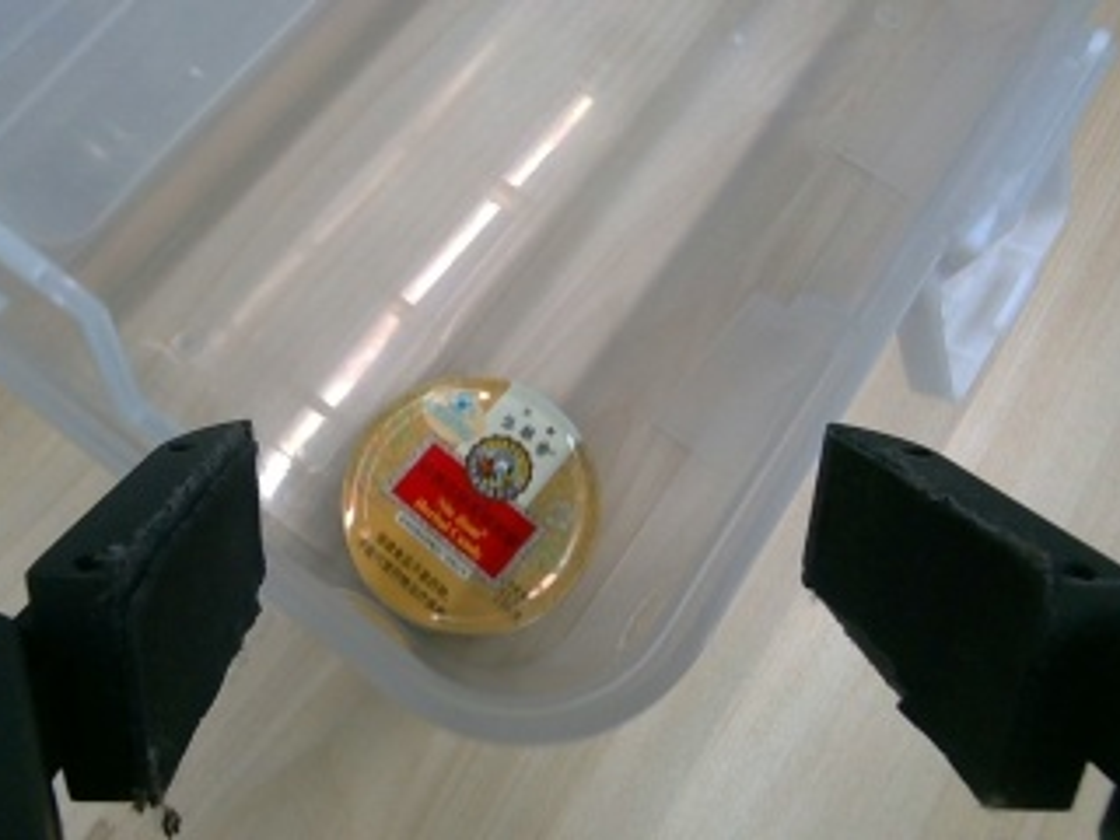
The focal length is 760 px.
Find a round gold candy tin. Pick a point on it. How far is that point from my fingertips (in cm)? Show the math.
Where the fingertips would meet: at (534, 471), depth ~ 11.4 cm
Round gold candy tin: at (470, 484), depth ~ 20.3 cm
Forward = object depth - fingertip depth = 20.3 - 11.4 = 8.9 cm
Right of the fingertips ~ -0.9 cm
Down from the fingertips ~ 1.0 cm
Total distance = sqrt(forward**2 + right**2 + down**2) = sqrt(8.9**2 + (-0.9)**2 + 1.0**2) = 9.0 cm
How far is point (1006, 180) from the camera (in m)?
0.15
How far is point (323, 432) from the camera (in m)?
0.23
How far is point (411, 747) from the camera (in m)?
0.21
